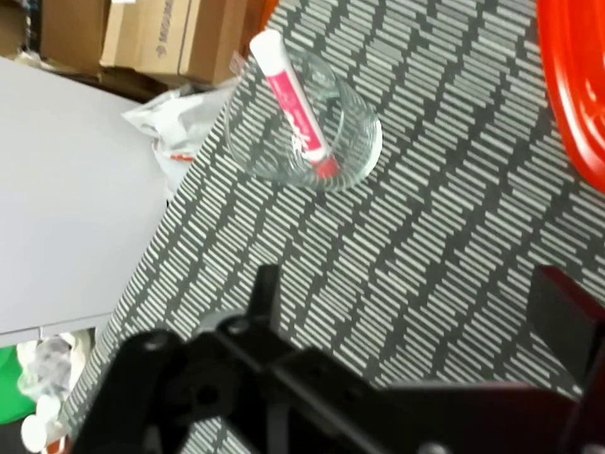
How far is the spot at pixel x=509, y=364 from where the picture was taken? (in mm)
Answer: approx. 296 mm
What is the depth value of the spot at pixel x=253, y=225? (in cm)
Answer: approx. 37.7 cm
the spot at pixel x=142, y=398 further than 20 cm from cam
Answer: no
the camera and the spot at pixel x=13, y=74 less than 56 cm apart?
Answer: no
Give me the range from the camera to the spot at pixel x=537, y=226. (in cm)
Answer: approx. 29.0 cm
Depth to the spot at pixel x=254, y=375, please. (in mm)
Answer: approx. 100 mm
